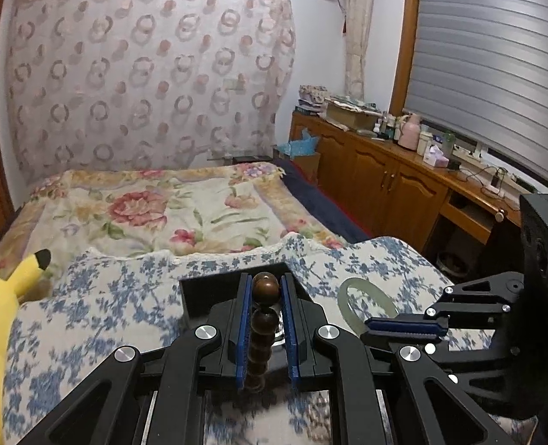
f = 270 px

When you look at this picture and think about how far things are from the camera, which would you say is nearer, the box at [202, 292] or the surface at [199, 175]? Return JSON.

{"result": "box at [202, 292]"}

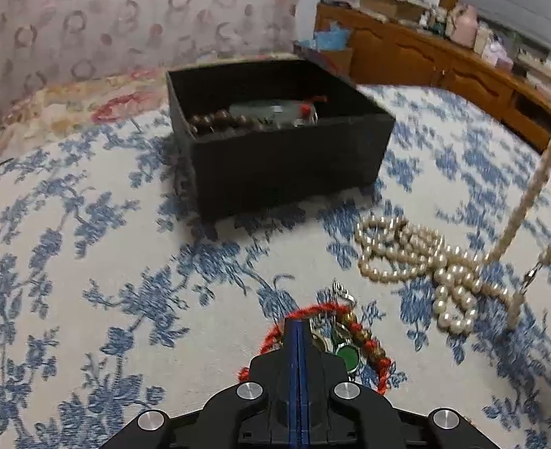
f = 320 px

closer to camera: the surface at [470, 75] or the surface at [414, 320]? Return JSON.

{"result": "surface at [414, 320]"}

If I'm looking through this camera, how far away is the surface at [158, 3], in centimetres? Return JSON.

{"result_cm": 146}

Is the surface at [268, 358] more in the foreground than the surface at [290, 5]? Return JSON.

{"result": true}

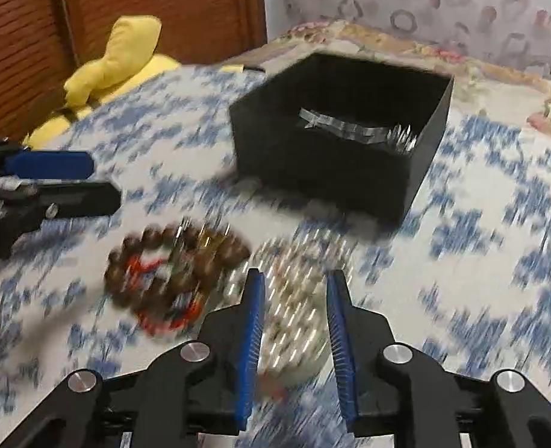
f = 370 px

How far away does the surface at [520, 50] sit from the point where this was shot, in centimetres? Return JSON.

{"result_cm": 151}

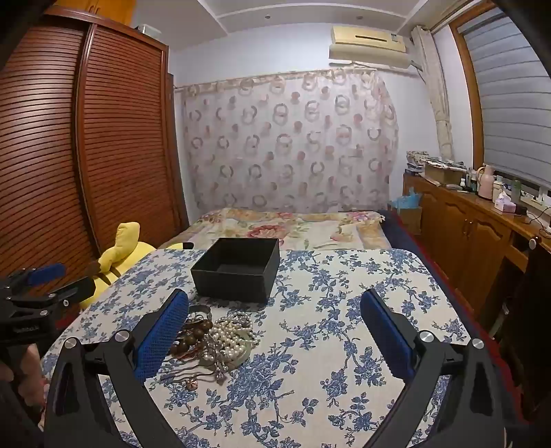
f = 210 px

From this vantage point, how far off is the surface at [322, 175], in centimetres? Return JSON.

{"result_cm": 210}

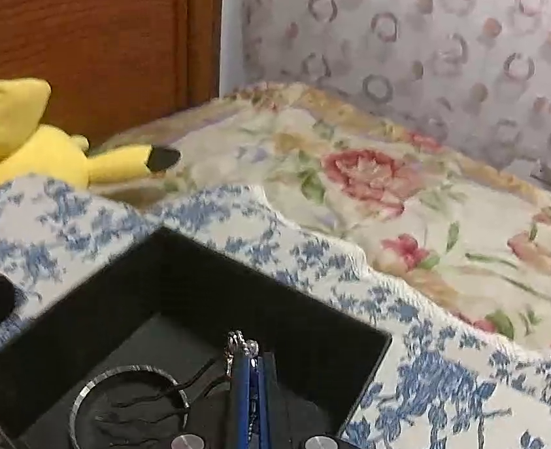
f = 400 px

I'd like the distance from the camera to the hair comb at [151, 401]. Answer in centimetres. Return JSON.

{"result_cm": 17}

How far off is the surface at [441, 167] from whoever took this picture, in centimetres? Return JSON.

{"result_cm": 107}

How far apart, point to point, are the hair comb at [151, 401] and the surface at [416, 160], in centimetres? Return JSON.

{"result_cm": 106}

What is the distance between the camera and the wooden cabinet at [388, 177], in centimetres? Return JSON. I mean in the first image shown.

{"result_cm": 148}

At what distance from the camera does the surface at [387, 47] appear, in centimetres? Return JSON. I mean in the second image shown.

{"result_cm": 148}

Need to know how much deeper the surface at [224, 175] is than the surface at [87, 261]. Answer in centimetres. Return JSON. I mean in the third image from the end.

{"result_cm": 5}

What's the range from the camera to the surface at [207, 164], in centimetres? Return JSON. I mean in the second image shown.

{"result_cm": 16}

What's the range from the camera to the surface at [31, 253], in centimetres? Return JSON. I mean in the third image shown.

{"result_cm": 24}

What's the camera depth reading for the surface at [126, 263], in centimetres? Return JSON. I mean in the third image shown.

{"result_cm": 21}

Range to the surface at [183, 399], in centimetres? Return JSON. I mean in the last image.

{"result_cm": 17}

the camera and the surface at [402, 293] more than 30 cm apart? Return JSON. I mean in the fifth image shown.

{"result": true}

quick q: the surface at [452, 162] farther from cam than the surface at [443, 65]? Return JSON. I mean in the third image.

{"result": false}

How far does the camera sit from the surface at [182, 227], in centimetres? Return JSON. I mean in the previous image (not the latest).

{"result_cm": 152}

